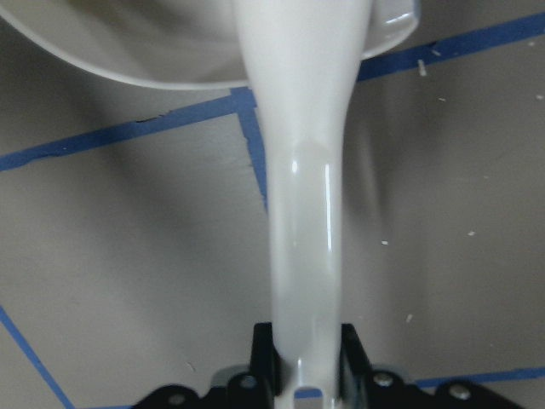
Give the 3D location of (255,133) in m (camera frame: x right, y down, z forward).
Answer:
(-0.010, -0.040, 0.220)

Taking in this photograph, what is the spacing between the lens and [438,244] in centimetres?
24.0

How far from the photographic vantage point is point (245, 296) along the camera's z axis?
0.28 m

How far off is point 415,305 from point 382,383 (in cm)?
16.6

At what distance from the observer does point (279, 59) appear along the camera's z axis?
110mm

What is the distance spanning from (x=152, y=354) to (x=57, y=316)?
0.08 meters

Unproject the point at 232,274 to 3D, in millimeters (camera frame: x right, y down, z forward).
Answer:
(-28, 47, 269)

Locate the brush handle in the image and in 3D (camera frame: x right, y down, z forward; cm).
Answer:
(305,212), at (1.0, 0.2, 12.0)

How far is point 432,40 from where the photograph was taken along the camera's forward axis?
0.618ft

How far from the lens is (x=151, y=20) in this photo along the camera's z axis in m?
0.19

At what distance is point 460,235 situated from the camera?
235 mm

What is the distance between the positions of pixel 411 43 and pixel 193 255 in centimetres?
18.0

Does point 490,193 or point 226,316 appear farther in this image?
point 226,316

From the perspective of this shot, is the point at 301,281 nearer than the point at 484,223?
Yes

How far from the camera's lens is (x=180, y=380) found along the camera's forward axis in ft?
1.07

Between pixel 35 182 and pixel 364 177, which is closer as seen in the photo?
pixel 364 177

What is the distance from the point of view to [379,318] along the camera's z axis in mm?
272

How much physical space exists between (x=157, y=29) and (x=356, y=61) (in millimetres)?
122
